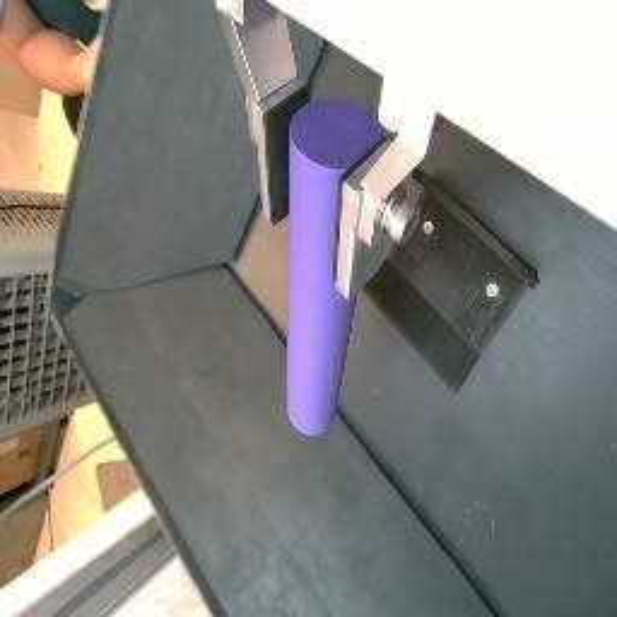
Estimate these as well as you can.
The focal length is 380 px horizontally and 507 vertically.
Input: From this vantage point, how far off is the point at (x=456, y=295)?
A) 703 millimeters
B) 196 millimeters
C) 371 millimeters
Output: C
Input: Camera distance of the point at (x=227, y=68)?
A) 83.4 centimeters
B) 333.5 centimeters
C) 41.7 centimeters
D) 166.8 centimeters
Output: C
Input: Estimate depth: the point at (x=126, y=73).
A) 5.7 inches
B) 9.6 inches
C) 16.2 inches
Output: C
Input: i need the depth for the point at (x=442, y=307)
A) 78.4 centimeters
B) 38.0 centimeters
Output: B
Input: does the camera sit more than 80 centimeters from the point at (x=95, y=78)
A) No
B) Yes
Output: A
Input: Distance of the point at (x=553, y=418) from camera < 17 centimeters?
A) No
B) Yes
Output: A
